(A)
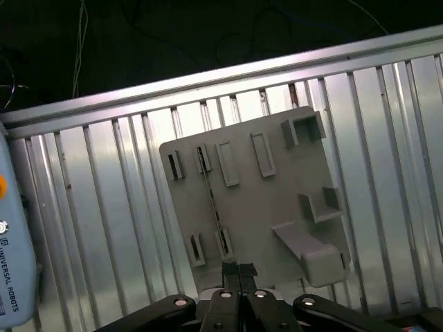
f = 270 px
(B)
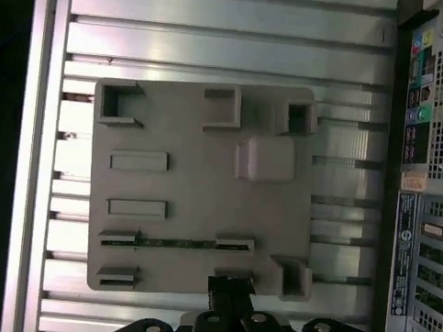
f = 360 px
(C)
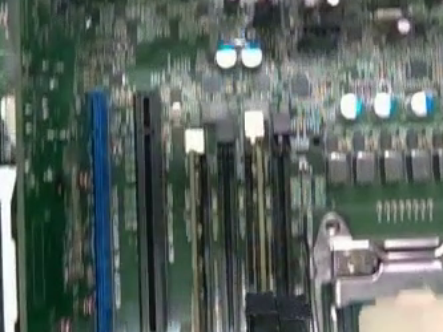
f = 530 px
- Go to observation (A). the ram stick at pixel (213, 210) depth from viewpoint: 349 millimetres
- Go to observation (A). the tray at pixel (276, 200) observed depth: 355 millimetres
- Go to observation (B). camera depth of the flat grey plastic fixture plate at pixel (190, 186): 354 millimetres
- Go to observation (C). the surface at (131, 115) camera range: 201 millimetres
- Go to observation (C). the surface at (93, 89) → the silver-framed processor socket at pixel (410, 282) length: 137 millimetres
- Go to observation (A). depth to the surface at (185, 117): 362 millimetres
